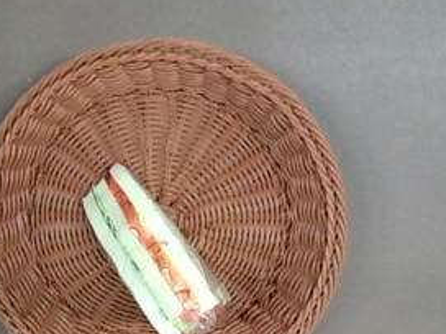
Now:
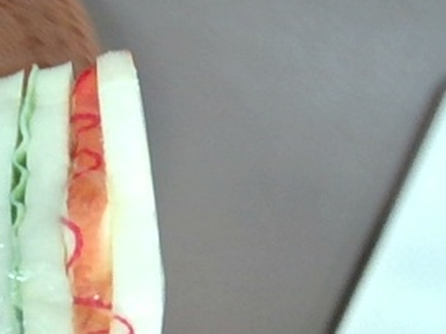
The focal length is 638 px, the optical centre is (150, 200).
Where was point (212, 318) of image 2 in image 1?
out of view
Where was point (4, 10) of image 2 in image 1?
[223, 115]
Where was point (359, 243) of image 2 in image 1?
out of view
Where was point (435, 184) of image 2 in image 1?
out of view
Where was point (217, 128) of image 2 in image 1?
[418, 158]
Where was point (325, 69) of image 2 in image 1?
out of view
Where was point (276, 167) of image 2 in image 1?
out of view
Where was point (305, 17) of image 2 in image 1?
out of view
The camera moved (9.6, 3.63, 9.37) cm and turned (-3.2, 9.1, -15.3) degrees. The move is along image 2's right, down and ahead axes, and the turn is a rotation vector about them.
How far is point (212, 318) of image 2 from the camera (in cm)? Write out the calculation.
Same point in image 1: out of view, so can't triangulate
Depth ≈ 50.5 cm
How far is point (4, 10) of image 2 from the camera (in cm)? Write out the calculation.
Same point in image 1: (223, 115)
Lens distortion: small
Without the rotation = (223, 115) rotated by (3.2, -9.1, 15.3) degrees = (147, 89)
Parallax in x = 147 − 4 = 143 px
Pixels from centre = 147 − 150 = -3 px
Depth = (focal length × move right − pixels from centre × move ahead) / parallax = (638 × 9.6 − (-3) × 9.37) / 143 = (6124.8 − (-28.11)) / 143 = 6152.91 / 143 = 43.0 cm
